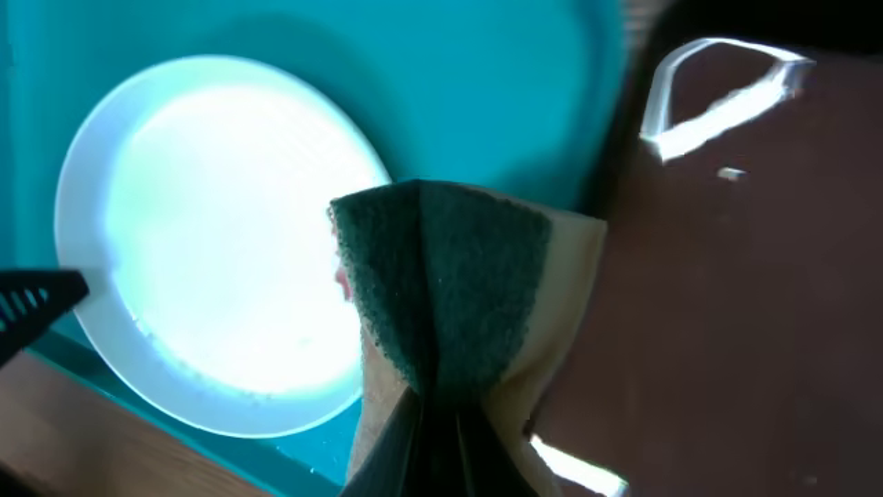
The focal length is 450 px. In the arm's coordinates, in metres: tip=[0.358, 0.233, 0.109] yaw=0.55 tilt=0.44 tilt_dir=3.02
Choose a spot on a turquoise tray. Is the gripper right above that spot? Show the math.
Turquoise tray: pixel (473, 82)
Spot straight below the gripper: (525, 287)
Offset right in the image ≈ -0.026 m
Offset up in the image ≈ 0.090 m
Image right, in the arm's axes = (cos(yaw), sin(yaw)) = (cos(0.55), sin(0.55)) = (0.853, 0.523)
Image up, in the arm's axes = (-sin(yaw), cos(yaw)) = (-0.523, 0.853)
Move = offset right × image right + offset up × image up = -0.026 × (0.853, 0.523) + 0.090 × (-0.523, 0.853) = (-0.069, 0.063) m
Goal = tip + move = (0.358, 0.233) + (-0.069, 0.063) = (0.289, 0.296) m
Length of the move = √((-0.069)² + 0.063²) = 0.093 m
Lined up (within 0.02 m)? 0.093 ≥ 0.02, so no
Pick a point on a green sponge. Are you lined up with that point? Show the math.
Green sponge: pixel (443, 246)
Spot straight below the gripper: (525, 287)
Offset right in the image ≈ 0.002 m
Offset up in the image ≈ 0.036 m
Image right, in the arm's axes = (cos(yaw), sin(yaw)) = (cos(0.55), sin(0.55)) = (0.853, 0.523)
Image up, in the arm's axes = (-sin(yaw), cos(yaw)) = (-0.523, 0.853)
Move = offset right × image right + offset up × image up = 0.002 × (0.853, 0.523) + 0.036 × (-0.523, 0.853) = (-0.017, 0.032) m
Goal = tip + move = (0.358, 0.233) + (-0.017, 0.032) = (0.341, 0.265) m
Length of the move = √((-0.017)² + 0.032²) = 0.036 m
Lined up (within 0.02 m)? 0.036 ≥ 0.02, so no
